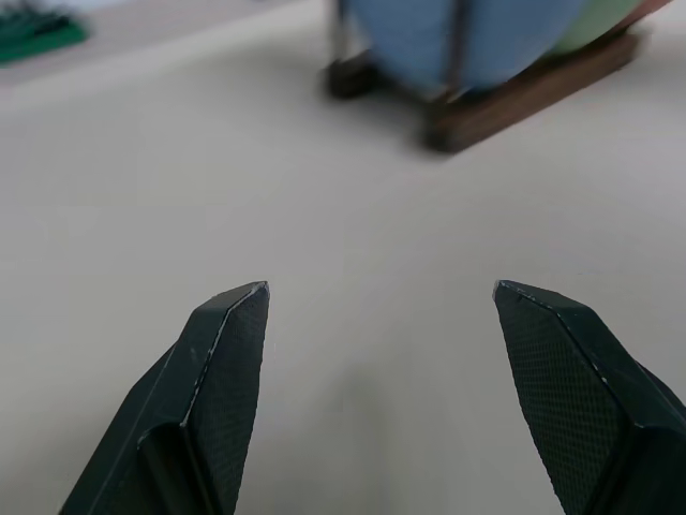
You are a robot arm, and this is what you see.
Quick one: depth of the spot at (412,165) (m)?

0.228 meters.

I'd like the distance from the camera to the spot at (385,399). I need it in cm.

11.5 centimeters.

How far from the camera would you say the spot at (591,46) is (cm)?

28.2 centimeters.

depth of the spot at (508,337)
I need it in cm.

9.6 centimeters.

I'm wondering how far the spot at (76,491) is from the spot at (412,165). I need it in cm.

20.5 centimeters.

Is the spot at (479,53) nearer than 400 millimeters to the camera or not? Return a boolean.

True

